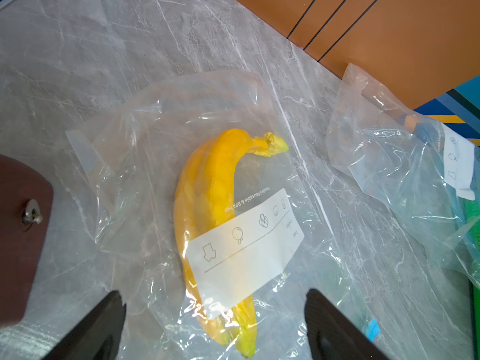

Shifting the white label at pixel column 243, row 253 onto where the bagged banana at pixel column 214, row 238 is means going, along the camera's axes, 22 mm to the left, 12 mm up and 7 mm back.
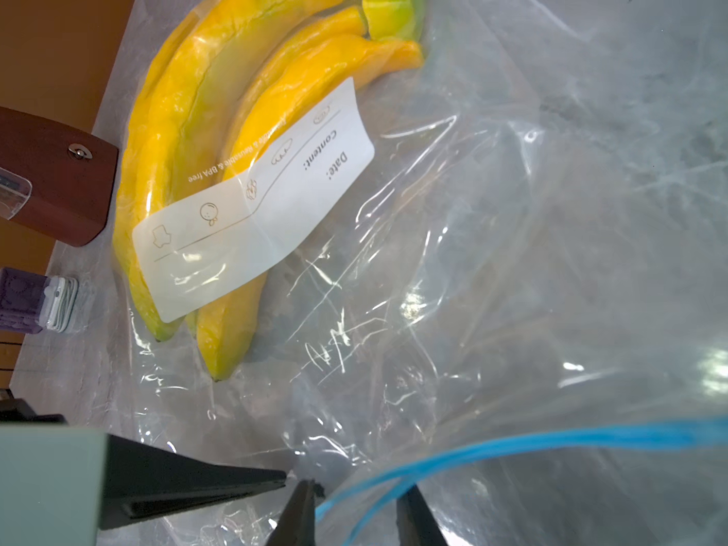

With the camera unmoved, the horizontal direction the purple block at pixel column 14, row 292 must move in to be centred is right.
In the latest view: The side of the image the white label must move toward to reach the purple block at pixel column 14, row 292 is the left.
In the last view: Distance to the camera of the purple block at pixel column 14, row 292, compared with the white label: farther.
